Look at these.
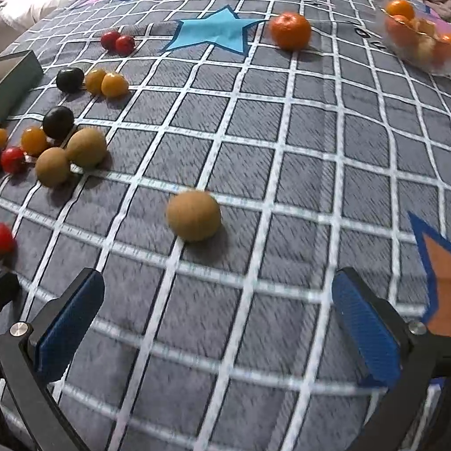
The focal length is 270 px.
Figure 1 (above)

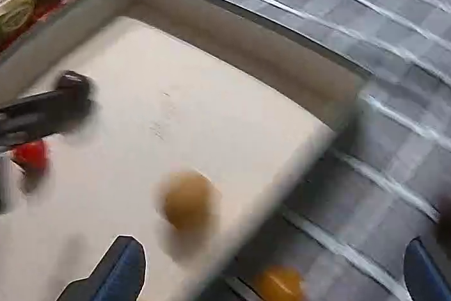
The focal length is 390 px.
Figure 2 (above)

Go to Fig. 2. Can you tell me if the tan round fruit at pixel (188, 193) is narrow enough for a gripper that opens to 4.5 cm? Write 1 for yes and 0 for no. 1
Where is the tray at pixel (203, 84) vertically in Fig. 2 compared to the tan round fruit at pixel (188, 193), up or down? up
